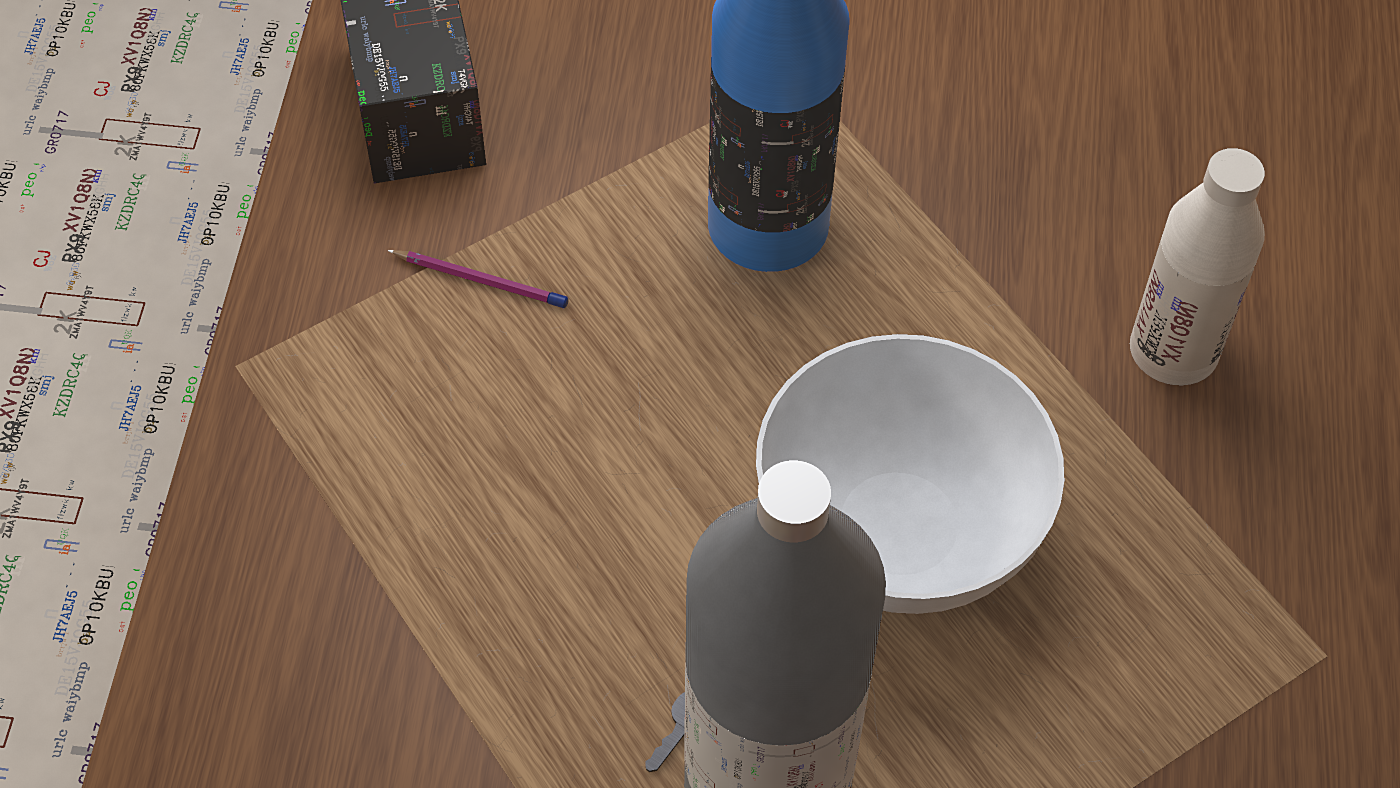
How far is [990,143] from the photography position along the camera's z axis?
139.1cm

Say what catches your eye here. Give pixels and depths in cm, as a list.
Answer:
- bottle [1201,272]: 120.0 cm
- bowl [924,461]: 125.3 cm

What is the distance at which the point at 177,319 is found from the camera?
2.043 meters

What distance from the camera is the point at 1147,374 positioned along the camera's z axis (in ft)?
4.252

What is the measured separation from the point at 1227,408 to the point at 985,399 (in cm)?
15.9

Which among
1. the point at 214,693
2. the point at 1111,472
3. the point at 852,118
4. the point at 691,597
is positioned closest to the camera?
the point at 691,597

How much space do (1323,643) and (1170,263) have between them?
0.227 m

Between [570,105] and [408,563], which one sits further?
[570,105]

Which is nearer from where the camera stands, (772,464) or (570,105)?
(772,464)

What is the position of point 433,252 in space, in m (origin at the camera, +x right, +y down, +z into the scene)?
(-0.165, -0.087, 1.340)

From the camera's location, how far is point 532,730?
3.828 feet

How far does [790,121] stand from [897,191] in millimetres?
173

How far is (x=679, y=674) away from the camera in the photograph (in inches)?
46.68

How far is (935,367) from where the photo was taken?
1234 millimetres

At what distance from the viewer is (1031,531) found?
3.906 feet

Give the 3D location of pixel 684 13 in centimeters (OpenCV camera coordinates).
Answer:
(-1.0, -25.4, 144.9)

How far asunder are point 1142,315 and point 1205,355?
43mm

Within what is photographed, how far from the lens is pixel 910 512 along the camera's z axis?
123.8 cm
